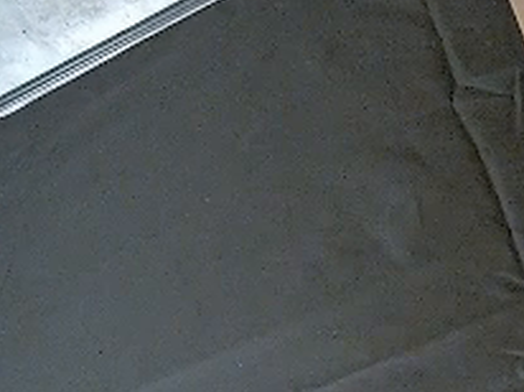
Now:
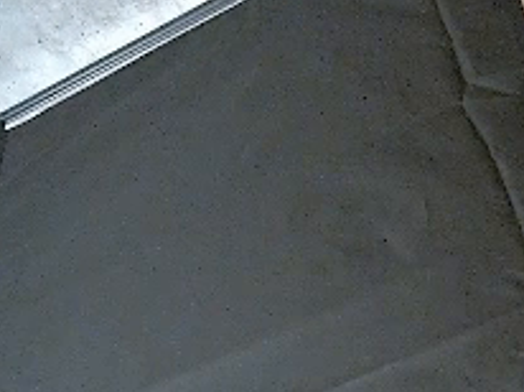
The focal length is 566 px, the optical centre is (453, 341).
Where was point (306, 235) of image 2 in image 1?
[298, 232]
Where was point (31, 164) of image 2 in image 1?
[17, 156]
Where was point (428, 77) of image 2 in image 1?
[418, 75]
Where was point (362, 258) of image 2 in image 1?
[354, 255]
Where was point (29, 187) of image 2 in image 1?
[17, 181]
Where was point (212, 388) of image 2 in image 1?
[207, 383]
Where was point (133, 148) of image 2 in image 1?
[123, 143]
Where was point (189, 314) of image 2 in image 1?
[183, 310]
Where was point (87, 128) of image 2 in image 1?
[75, 122]
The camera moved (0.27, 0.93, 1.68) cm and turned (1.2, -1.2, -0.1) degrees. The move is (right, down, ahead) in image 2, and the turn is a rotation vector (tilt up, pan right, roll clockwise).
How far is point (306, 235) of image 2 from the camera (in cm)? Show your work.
Same point in image 1: (298, 232)
Lens distortion: small, but non-square pixels can throw off triangulation
Depth ≈ 68.3 cm
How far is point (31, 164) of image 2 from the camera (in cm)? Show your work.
Same point in image 1: (17, 156)
Lens distortion: small, but non-square pixels can throw off triangulation
Depth ≈ 89.4 cm
